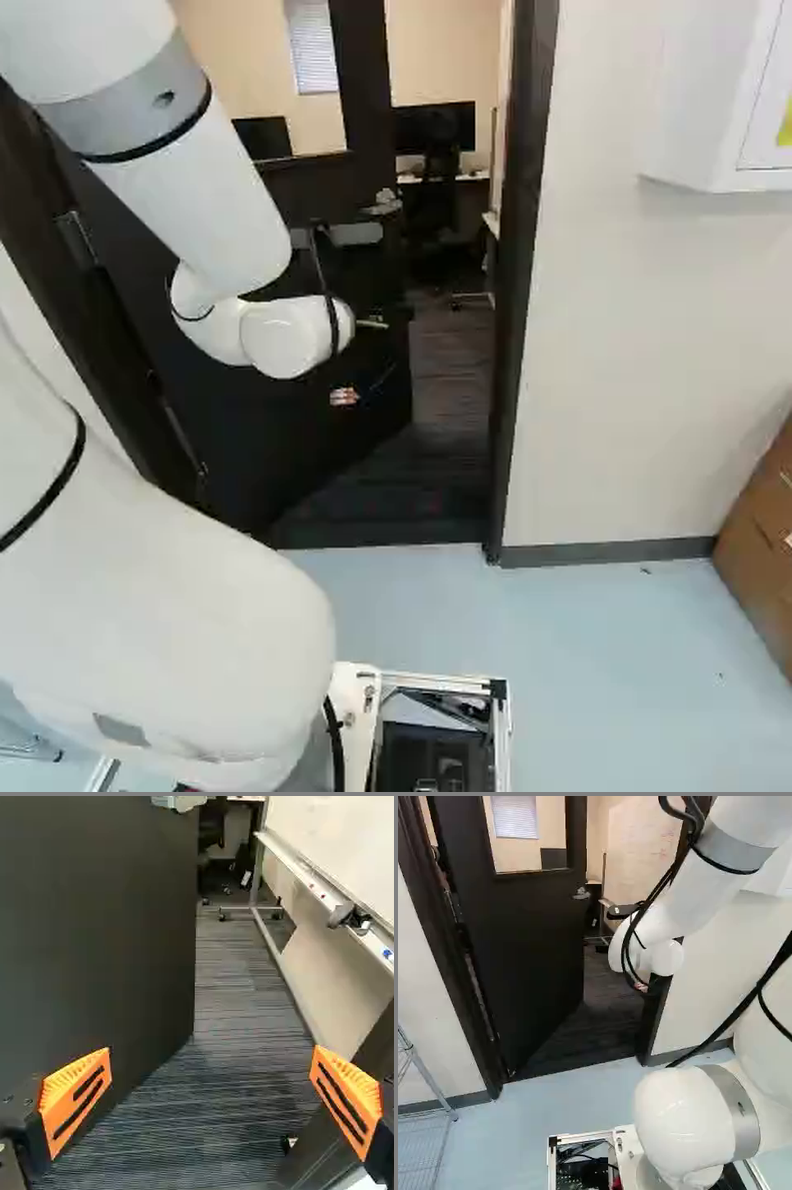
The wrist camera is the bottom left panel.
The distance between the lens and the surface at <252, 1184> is 90.6 cm.
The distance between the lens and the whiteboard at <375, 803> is 80.8 cm.
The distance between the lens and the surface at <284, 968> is 165.9 cm.
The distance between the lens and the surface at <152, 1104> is 109.9 cm.
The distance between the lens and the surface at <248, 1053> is 129.9 cm.
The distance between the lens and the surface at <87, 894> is 62.3 cm.
